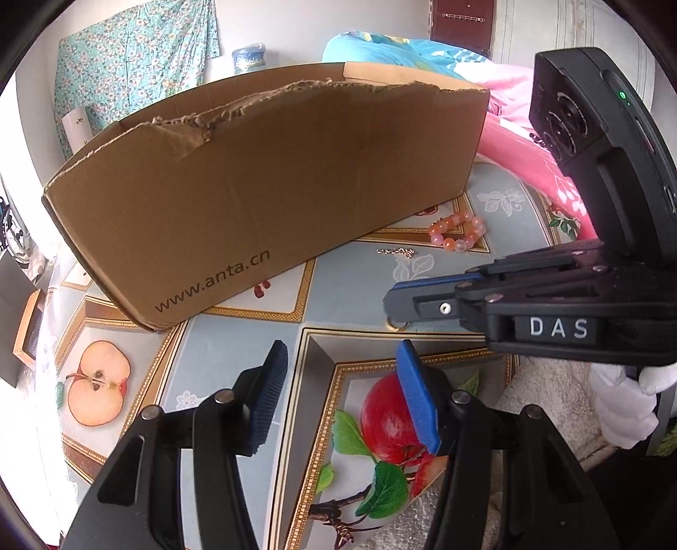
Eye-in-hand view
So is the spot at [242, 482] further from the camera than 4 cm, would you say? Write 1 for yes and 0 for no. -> 1
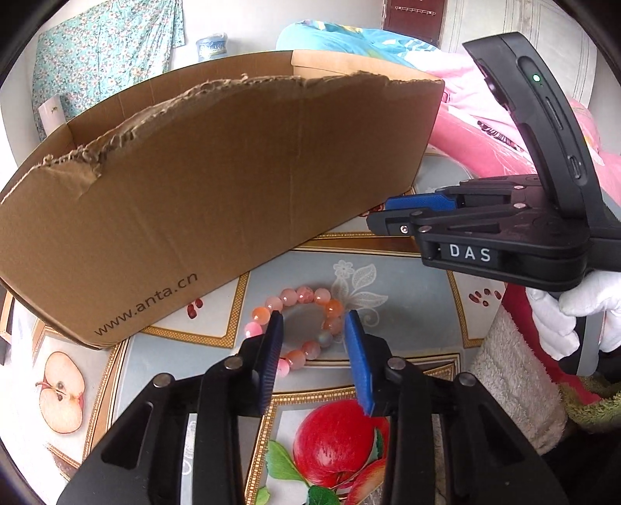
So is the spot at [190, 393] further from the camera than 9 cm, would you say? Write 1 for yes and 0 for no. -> 0
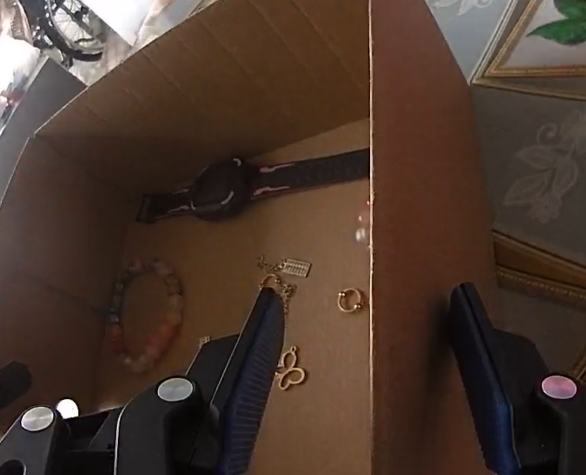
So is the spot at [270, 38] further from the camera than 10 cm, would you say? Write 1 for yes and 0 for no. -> 1
